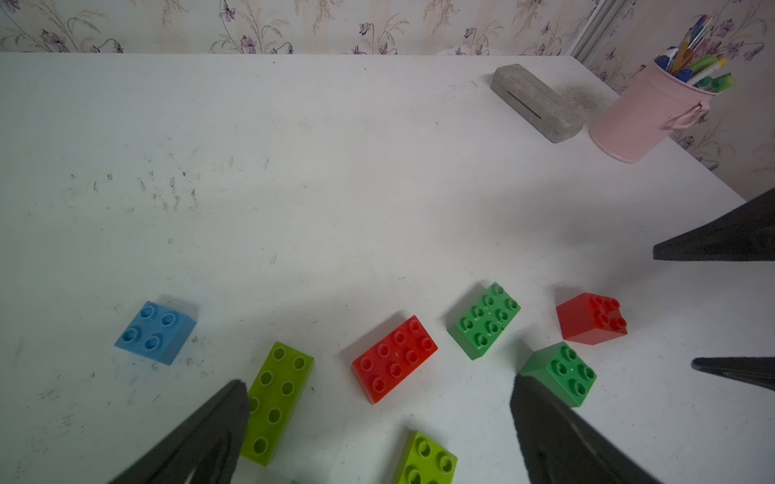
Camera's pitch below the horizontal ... 56 deg
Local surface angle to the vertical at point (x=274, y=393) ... 88 deg
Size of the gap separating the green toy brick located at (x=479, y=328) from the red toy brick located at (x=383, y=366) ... 22mm
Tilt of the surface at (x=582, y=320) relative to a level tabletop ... 81 deg
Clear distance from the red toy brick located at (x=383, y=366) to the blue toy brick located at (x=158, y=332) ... 118mm
